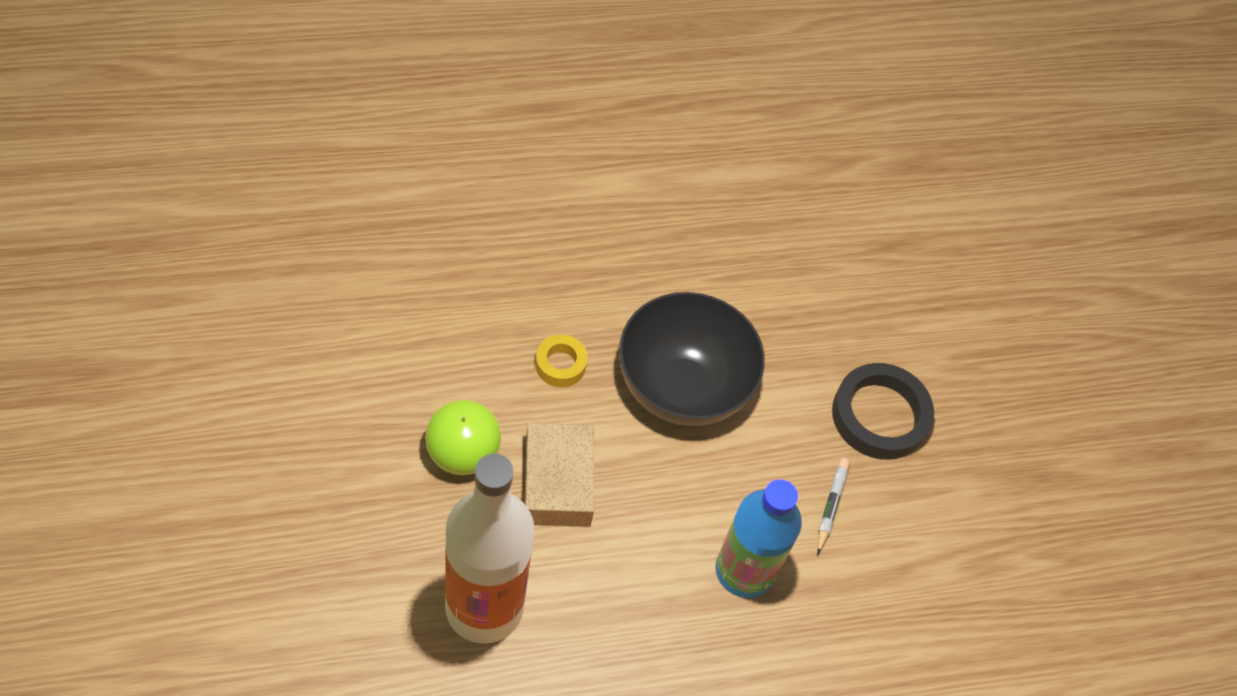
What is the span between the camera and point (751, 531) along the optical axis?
1.30m

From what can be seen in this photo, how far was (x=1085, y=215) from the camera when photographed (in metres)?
1.71

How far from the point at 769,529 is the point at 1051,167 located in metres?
0.72

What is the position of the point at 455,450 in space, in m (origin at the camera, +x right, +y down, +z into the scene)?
(-0.161, 0.101, 1.388)

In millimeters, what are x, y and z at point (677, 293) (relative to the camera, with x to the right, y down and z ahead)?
(63, -58, 1504)

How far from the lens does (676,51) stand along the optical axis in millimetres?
1772

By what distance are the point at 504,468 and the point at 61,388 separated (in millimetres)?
583

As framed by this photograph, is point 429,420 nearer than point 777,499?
No

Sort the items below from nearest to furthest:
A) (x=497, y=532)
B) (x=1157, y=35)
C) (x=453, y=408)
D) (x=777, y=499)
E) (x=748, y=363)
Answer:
(x=497, y=532) → (x=777, y=499) → (x=453, y=408) → (x=748, y=363) → (x=1157, y=35)

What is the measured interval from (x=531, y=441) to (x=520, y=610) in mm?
179

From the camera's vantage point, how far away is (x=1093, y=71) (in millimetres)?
1832

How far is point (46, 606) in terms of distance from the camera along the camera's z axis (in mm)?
1326

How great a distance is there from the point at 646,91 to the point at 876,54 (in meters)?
0.31

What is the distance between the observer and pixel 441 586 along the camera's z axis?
1.38 metres

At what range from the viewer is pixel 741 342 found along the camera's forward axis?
1.51m

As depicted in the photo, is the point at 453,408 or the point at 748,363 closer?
the point at 453,408

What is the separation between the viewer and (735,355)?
1.52 metres
